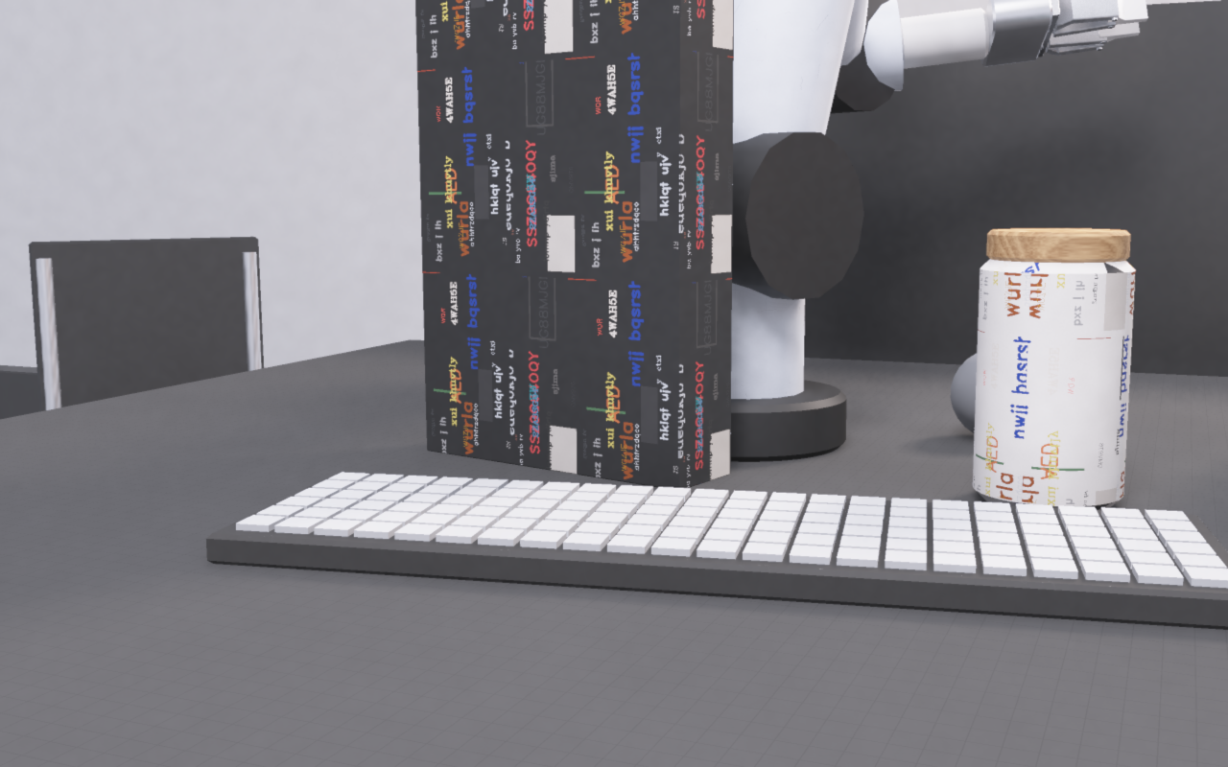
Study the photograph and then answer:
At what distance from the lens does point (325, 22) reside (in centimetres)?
441.0

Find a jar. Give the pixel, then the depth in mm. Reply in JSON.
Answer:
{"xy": [1053, 367], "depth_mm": 651}

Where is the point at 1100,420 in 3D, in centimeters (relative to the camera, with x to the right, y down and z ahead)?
(24.2, 1.8, 65.6)

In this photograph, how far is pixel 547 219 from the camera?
0.758 metres

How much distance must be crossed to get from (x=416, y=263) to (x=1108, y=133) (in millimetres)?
3431

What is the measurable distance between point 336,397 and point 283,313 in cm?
365.3

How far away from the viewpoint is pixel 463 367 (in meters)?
0.812

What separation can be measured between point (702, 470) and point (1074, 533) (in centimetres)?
23.0

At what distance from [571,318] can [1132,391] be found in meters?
0.548

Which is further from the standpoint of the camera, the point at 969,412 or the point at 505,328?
the point at 969,412

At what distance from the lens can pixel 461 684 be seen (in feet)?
1.450

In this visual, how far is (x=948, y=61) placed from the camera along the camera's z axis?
1.118 meters

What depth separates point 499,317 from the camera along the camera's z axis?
2.589ft

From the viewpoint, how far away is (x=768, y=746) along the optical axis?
15.40 inches

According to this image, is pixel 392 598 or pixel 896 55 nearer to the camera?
pixel 392 598

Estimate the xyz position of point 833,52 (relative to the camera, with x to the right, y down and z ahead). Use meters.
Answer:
(0.137, -0.207, 0.823)

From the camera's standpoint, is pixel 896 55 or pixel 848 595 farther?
pixel 896 55

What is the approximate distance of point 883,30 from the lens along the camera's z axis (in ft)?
3.579
